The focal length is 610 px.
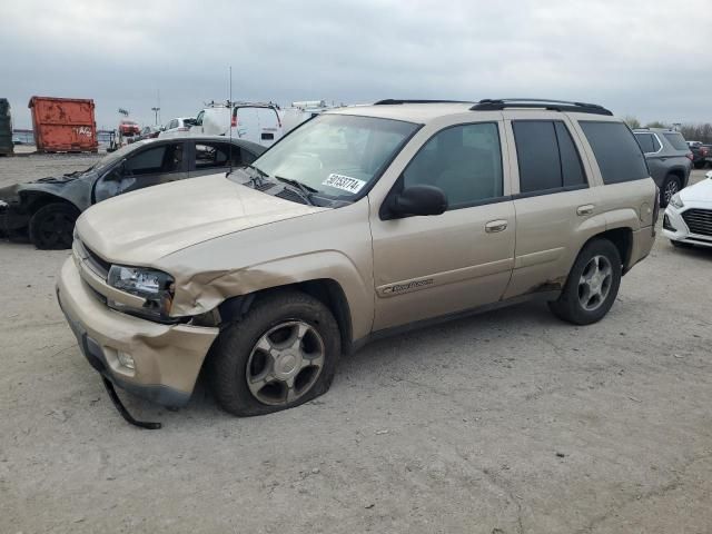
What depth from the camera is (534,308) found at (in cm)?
573

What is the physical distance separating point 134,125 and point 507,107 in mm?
43997

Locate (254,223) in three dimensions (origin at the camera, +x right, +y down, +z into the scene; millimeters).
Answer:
(-565, -244, 3373)

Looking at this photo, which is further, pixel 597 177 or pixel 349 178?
pixel 597 177

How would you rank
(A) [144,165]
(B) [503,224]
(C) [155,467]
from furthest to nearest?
(A) [144,165] → (B) [503,224] → (C) [155,467]

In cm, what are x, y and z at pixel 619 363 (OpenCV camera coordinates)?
(196, 72, 452)

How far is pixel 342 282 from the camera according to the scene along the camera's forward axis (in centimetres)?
353

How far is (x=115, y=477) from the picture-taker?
2898 millimetres

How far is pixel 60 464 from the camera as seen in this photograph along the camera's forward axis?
117 inches

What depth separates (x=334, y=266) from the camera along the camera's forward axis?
3.47 m

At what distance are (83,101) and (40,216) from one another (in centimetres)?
2313

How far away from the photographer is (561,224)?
4.65m

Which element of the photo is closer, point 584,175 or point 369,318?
point 369,318

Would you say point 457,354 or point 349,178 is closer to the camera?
point 349,178

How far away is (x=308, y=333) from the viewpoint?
357 centimetres

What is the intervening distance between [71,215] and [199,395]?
5057 millimetres

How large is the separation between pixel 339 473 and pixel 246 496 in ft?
1.56

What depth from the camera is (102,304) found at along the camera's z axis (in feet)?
10.9

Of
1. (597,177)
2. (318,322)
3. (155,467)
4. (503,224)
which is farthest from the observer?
(597,177)

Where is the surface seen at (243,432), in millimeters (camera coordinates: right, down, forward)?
(-619, 905, 3330)

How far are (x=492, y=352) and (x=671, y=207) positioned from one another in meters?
5.74

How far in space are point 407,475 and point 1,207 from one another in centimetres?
711

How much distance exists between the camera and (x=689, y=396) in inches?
158
